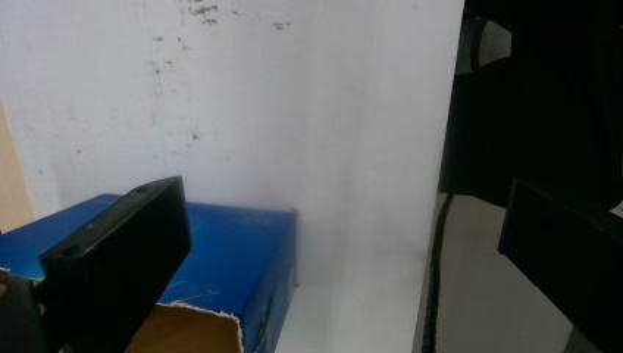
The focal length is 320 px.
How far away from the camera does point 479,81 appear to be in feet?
1.41

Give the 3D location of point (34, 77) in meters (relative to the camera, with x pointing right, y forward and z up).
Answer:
(-0.314, 0.358, 0.113)

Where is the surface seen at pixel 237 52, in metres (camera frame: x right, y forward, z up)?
(-0.074, 0.314, 0.123)

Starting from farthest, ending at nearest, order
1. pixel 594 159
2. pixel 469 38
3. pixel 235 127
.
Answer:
1. pixel 469 38
2. pixel 594 159
3. pixel 235 127

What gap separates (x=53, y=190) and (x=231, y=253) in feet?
0.95

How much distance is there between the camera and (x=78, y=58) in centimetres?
34.2

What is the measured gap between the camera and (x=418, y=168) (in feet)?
1.05

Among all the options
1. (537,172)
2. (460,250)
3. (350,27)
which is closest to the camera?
(350,27)

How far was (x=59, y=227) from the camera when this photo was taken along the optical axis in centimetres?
30.4

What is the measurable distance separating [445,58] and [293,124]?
0.509 ft

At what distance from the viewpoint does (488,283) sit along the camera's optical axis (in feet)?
3.35

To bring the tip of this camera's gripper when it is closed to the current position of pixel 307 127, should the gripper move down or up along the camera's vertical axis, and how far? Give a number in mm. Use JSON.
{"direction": "up", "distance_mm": 58}

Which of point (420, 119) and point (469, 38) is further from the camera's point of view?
point (469, 38)

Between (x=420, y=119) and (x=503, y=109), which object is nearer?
(x=420, y=119)

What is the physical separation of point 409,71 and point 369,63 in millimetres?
37

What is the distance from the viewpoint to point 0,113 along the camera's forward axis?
1.244 feet

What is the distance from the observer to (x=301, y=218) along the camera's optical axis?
35.6 cm

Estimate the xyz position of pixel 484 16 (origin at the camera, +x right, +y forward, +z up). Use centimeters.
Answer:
(24.2, 44.4, 22.4)

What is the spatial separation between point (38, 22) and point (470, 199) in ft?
3.29

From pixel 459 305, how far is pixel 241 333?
105.7 centimetres

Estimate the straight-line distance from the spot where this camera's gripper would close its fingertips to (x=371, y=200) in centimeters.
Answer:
23.0

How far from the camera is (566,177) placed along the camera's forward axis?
381mm

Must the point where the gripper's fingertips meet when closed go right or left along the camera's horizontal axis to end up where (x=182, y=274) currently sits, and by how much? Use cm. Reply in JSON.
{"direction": "left", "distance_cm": 10.9}

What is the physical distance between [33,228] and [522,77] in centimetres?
56.1

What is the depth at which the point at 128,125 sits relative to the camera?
0.36 metres

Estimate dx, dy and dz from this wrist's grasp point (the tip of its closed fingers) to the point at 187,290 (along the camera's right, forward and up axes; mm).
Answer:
(-99, 113, -74)
